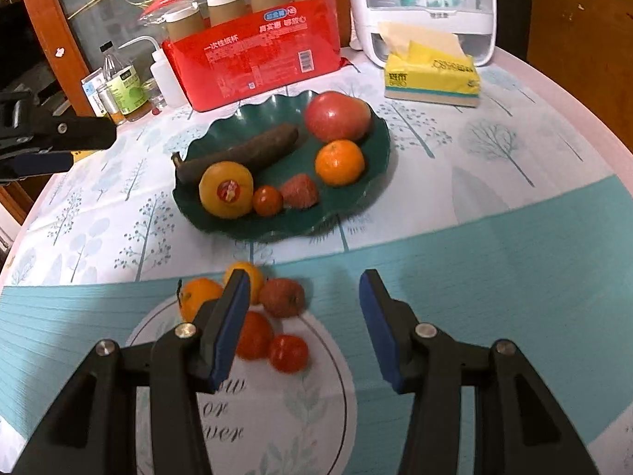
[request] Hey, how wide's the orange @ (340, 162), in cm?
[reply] 4.5
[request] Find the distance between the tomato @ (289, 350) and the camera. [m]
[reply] 0.160
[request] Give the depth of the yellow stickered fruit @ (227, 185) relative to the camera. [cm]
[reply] 23.9
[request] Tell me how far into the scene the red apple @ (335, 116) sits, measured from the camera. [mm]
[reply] 265
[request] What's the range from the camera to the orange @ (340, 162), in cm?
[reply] 24.8
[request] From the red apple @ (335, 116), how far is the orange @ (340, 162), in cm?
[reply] 5.1
